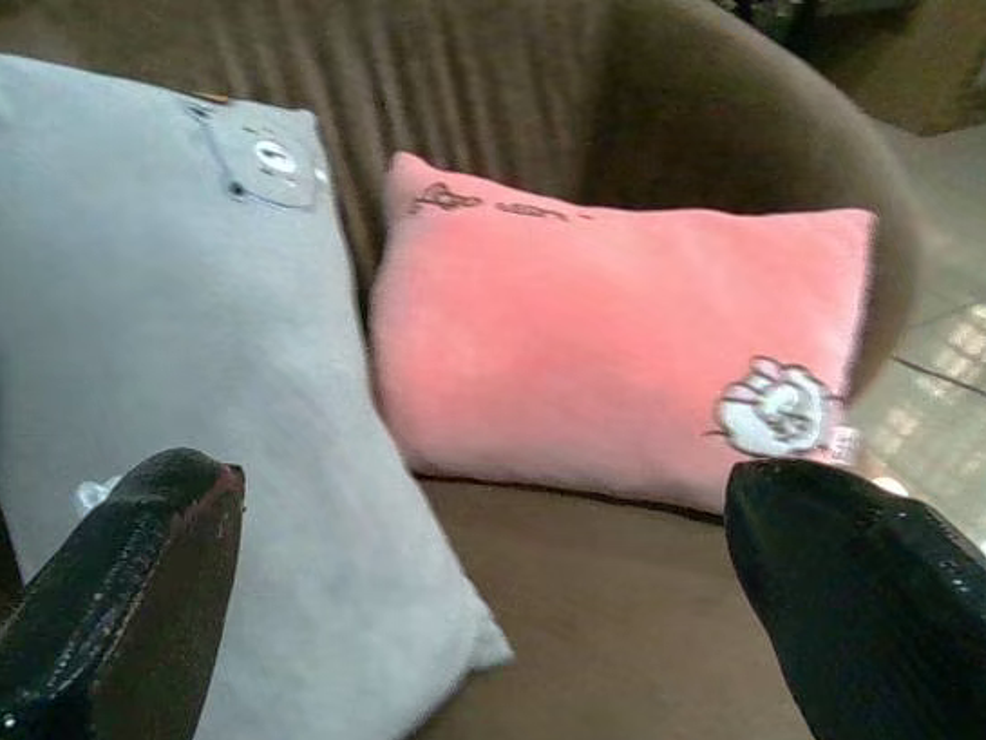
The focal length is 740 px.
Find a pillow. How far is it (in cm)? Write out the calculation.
Position in the image: (608, 351)
Endpoints: (373, 309), (849, 368)
Apparent size = sqrt((849 - 373)**2 + (368 - 309)**2) = 480 px
Actual size ~ 34.2 cm
Distance = focal length * actual size / apparent size = 740 * 34.2 / 480 = 52.7 cm
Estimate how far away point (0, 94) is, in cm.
35.9
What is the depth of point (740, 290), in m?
0.52
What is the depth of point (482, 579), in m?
0.49
